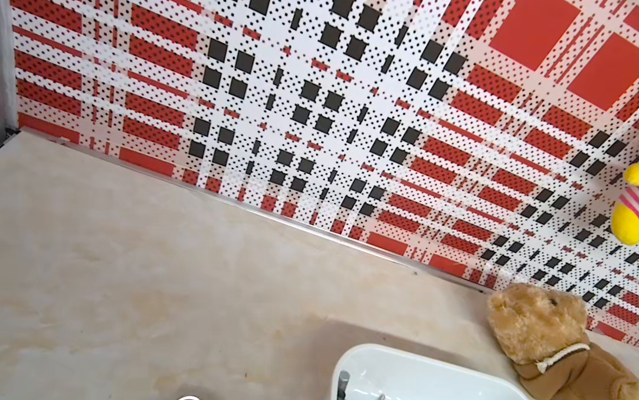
Weighing the spot at x=172, y=285 against the spot at x=477, y=175 for camera distance, the nearer is the spot at x=172, y=285.
Weighing the spot at x=152, y=350 against the spot at x=134, y=117 for camera distance, the nearer is the spot at x=152, y=350.
The spot at x=477, y=175 and the spot at x=532, y=381 are 26.8 cm apart.
Relative to the camera, the spot at x=532, y=381 sits at a depth of 48.2 cm.
Taking depth into account, the spot at x=90, y=162 and the spot at x=134, y=117 are 7.2 cm apart.
A straight line from the spot at x=51, y=189 to the spot at x=152, y=350 would be 21.5 cm long.
